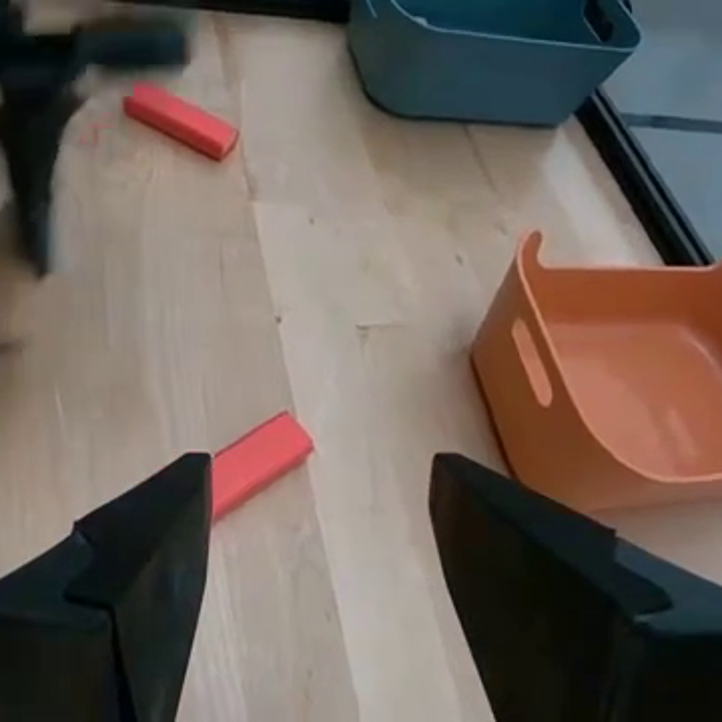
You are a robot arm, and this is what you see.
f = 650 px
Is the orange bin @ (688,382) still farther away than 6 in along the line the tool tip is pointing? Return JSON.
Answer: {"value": true}
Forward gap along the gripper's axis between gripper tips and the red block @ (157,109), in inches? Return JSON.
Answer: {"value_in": 14.0}
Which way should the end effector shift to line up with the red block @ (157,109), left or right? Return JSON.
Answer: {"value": "left"}
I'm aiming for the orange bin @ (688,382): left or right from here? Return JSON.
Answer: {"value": "right"}
